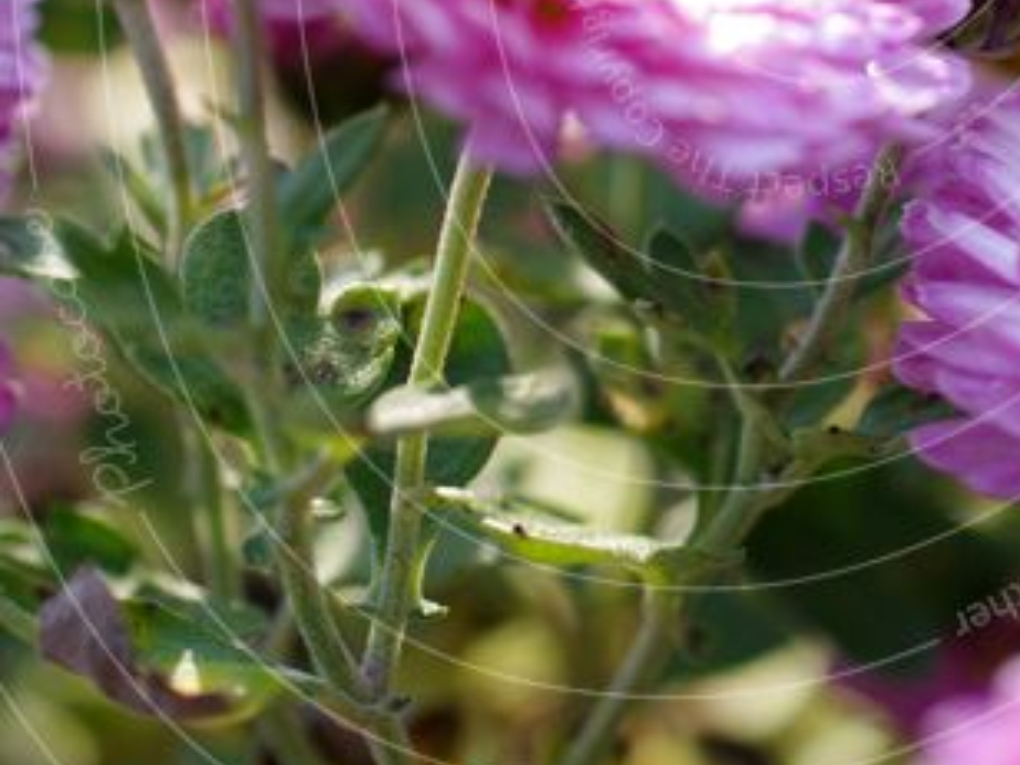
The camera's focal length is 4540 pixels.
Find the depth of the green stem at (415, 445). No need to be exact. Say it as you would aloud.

Thirty centimetres

